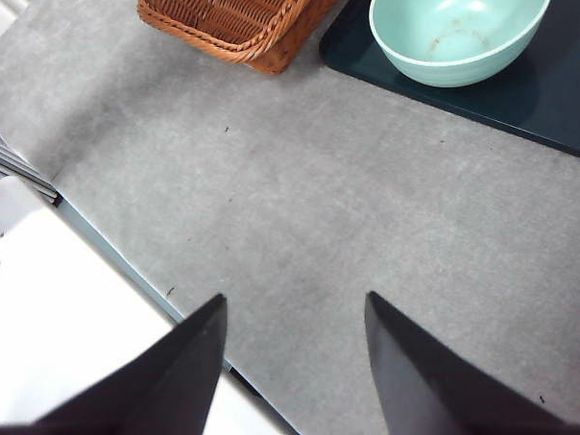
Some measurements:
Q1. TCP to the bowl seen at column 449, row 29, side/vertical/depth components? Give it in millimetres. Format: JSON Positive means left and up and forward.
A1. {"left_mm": -127, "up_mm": 76, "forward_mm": 280}

